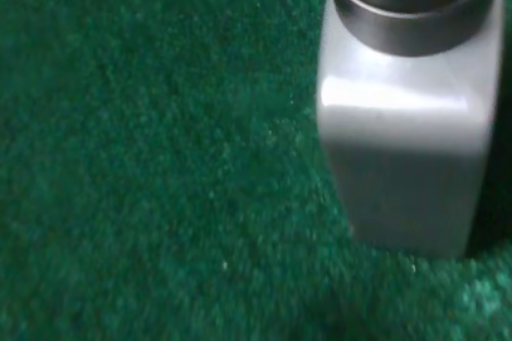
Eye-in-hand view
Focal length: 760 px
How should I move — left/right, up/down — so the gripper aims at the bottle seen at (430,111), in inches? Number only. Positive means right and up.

1.5, 0.1

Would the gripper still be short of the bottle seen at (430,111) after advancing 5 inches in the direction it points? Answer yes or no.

No

